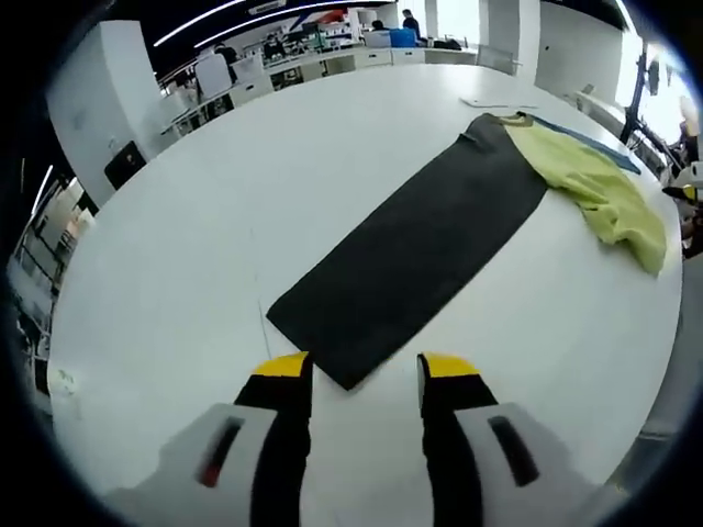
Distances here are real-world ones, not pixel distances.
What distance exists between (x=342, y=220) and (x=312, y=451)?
0.188 meters

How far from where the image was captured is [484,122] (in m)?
0.306

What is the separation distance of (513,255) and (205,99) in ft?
7.575

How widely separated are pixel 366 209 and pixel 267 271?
10.6 centimetres

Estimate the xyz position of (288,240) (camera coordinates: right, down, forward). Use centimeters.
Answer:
(-6.8, -1.5, 20.4)

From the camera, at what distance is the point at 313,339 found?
0.487ft

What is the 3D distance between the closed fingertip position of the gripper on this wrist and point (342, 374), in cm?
2.8

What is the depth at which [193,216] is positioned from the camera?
25.8 centimetres

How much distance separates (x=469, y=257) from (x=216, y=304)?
21.8 cm

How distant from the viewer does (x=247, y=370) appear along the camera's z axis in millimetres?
138

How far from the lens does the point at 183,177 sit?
35.7cm

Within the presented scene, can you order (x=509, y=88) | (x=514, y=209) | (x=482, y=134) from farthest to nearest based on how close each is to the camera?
1. (x=509, y=88)
2. (x=482, y=134)
3. (x=514, y=209)

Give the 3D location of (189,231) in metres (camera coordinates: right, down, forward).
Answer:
(-0.228, -0.034, 0.241)

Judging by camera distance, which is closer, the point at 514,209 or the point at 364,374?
the point at 364,374

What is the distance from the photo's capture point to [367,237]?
0.635 ft

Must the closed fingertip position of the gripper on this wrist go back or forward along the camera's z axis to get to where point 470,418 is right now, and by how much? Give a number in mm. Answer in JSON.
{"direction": "back", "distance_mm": 70}

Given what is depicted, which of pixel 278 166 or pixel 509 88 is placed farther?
pixel 509 88

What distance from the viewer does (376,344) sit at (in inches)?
5.61

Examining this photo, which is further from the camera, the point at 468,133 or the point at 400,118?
the point at 400,118

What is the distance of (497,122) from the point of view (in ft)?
1.015

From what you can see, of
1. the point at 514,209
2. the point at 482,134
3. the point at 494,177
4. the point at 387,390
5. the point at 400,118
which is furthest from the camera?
the point at 400,118

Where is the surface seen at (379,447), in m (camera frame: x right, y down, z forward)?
(0.010, 0.113, 0.103)

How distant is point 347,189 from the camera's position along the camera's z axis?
23.5 centimetres

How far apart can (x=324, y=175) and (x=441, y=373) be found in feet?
0.781

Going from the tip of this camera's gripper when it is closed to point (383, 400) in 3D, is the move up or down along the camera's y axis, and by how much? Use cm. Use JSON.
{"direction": "down", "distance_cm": 3.6}

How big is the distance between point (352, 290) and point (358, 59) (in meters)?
2.297

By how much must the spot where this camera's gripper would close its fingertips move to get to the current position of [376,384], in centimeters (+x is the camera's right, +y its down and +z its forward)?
(1.1, 2.8, 0.3)
